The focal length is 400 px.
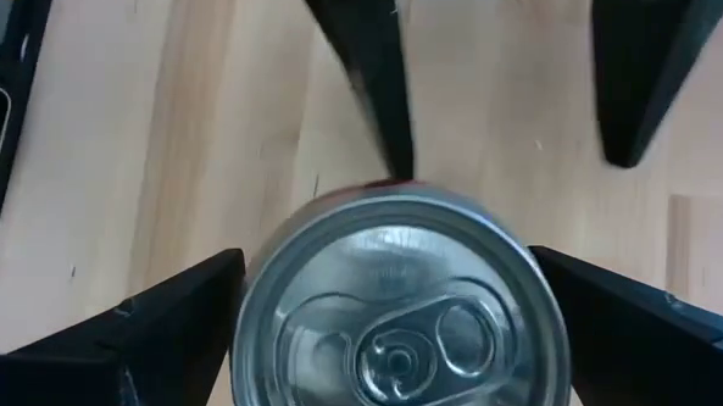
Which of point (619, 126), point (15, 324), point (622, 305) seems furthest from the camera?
point (15, 324)

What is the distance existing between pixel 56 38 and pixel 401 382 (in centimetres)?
23.8

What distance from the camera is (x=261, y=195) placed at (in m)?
0.190

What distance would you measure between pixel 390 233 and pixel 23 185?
20.1cm

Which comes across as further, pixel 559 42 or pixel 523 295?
pixel 559 42

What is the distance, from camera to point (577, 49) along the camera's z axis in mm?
198

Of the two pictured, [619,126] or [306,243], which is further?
[619,126]

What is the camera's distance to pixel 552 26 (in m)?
0.199

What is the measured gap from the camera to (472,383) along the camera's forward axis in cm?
8.7

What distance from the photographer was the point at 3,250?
0.187 m

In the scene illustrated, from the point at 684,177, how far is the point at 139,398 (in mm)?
231

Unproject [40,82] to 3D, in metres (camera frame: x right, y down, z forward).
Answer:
(-0.164, -0.062, 0.198)

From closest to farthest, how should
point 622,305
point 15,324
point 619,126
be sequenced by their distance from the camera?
point 622,305
point 619,126
point 15,324

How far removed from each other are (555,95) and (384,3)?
136 mm

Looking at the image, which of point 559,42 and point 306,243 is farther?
point 559,42

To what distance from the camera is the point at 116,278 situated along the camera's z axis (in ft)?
0.608

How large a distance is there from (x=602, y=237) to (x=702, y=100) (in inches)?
3.34

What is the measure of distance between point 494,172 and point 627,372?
0.123 metres

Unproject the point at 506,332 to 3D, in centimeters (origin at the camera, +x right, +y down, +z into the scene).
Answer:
(3.2, 2.9, 8.8)

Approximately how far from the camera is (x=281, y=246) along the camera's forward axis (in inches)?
3.47

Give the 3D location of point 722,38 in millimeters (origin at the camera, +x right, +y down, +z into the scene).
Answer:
(178, -81, 197)

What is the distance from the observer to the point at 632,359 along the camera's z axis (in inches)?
3.01

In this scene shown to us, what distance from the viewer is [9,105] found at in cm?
18.3
